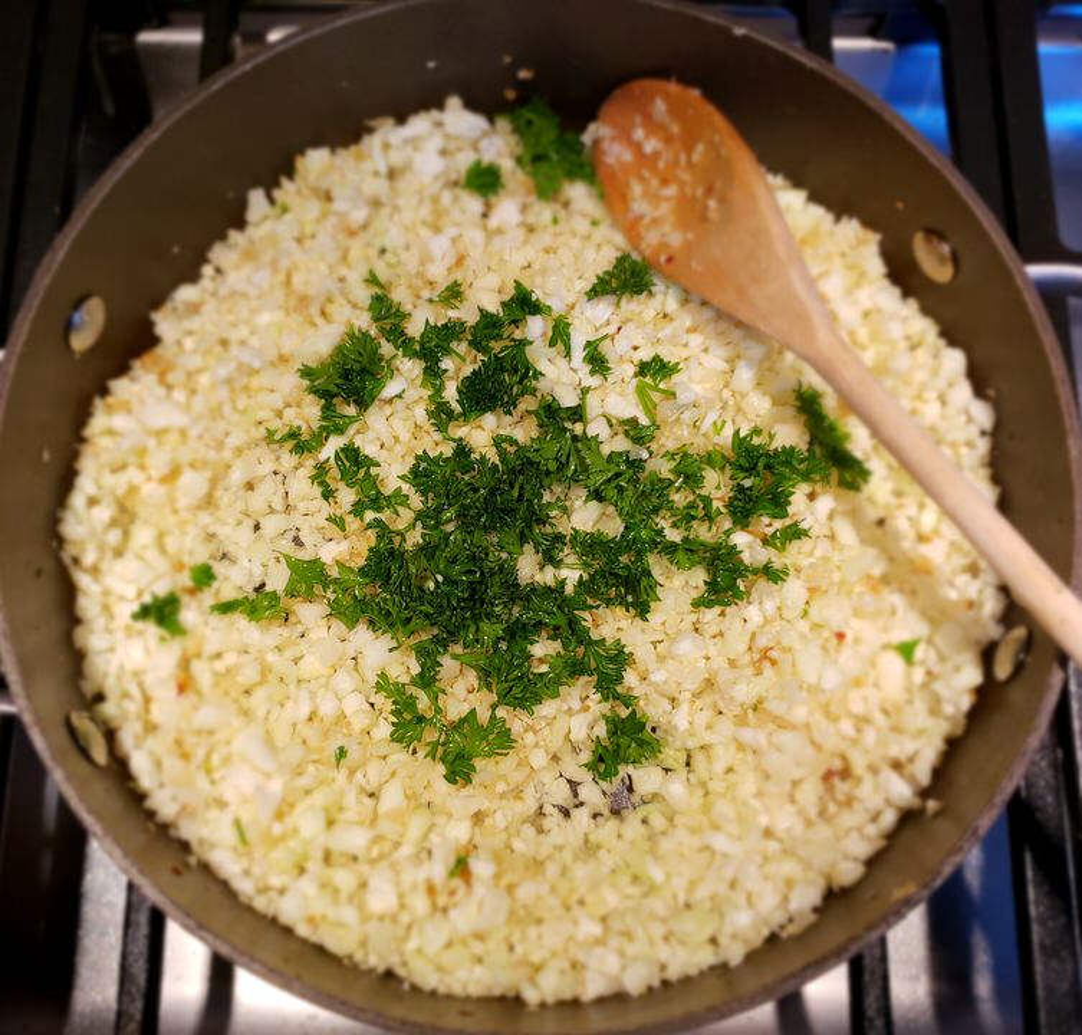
What gripper opening do I need for the parsley leaf at pixel <548, 148>?
a) 15 millimetres b) 28 millimetres
-> b)
Depth to the parsley leaf at pixel <548, 148>, please.
a) 504 millimetres b) 114 millimetres c) 54 millimetres d) 240 millimetres
-> a)
Depth to the wooden spoon handle at pixel <956, 496>, please.
a) 742 millimetres b) 435 millimetres
-> b)
